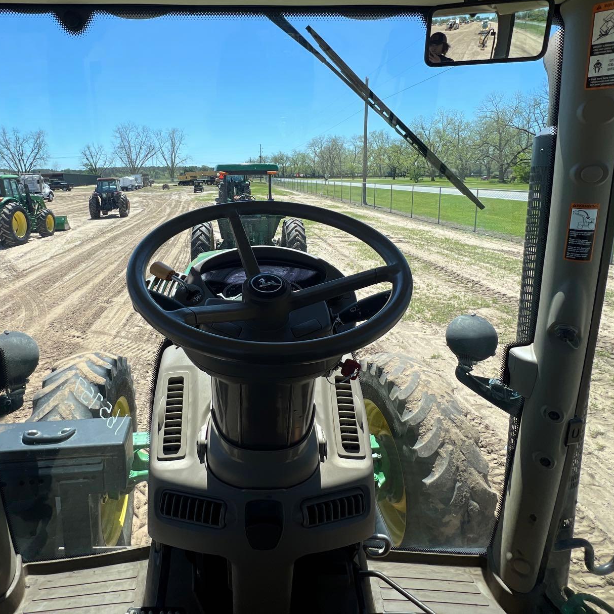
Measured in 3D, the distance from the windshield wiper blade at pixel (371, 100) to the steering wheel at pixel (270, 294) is 46.0 centimetres.
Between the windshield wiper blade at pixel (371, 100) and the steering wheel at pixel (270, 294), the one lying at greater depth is the windshield wiper blade.
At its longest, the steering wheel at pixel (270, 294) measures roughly 42.2 centimetres.
